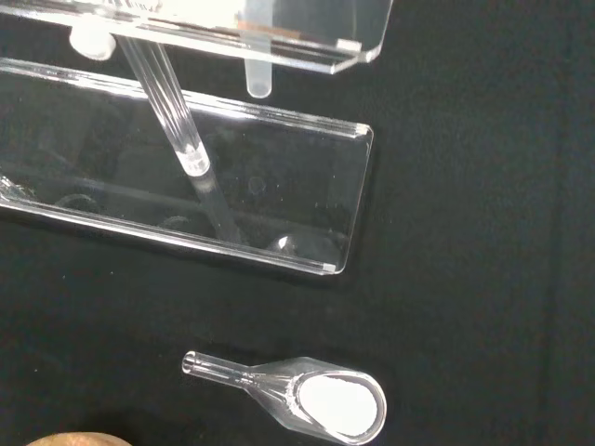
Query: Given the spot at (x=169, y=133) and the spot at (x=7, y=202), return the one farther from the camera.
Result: The spot at (x=7, y=202).
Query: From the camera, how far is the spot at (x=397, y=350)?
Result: 11.8 in.
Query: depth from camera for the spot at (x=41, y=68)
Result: 14.5 in.
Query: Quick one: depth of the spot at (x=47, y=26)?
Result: 14.9 in.
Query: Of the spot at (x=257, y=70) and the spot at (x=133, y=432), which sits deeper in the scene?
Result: The spot at (x=133, y=432).
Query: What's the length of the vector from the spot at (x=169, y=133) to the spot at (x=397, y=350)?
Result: 6.4 in.
